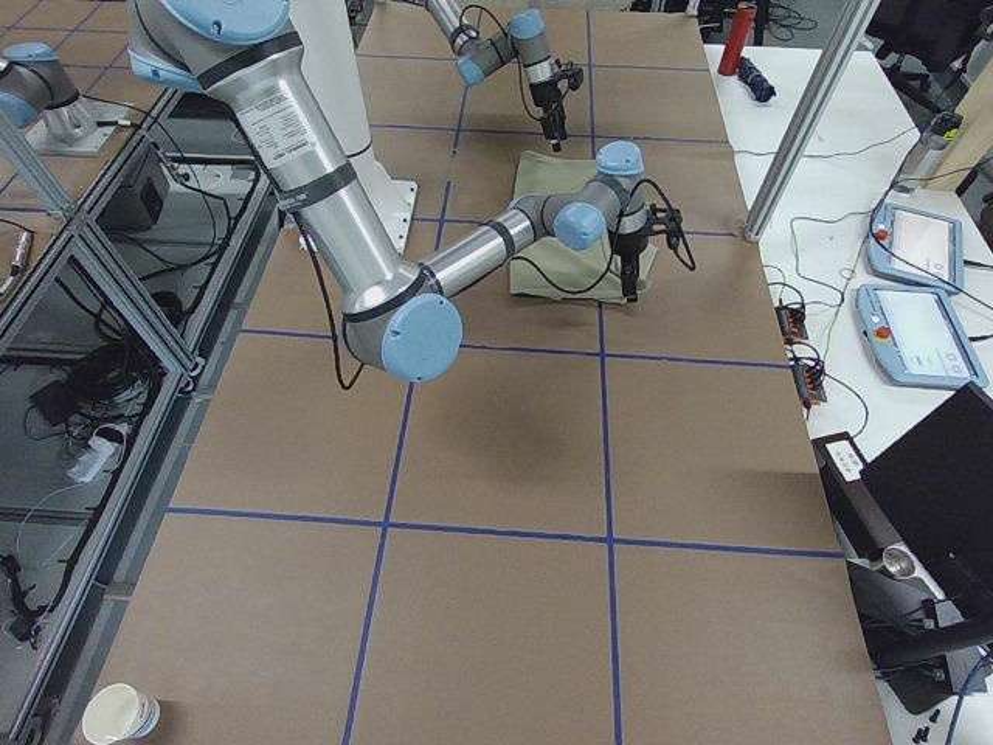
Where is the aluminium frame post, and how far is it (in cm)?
(854, 24), 101.2 cm
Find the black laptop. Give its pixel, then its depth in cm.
(933, 485), 87.5 cm
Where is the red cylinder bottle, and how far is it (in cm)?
(740, 24), 195.4 cm
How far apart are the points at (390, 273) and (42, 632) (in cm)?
164.1
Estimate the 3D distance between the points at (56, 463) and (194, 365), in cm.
52.2
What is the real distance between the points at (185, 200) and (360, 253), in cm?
237.7
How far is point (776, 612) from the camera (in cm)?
93.8
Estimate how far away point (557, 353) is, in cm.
123.3
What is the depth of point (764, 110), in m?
1.955
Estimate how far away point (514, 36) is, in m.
1.376
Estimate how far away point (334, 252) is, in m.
0.679
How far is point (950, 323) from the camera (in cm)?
138.1
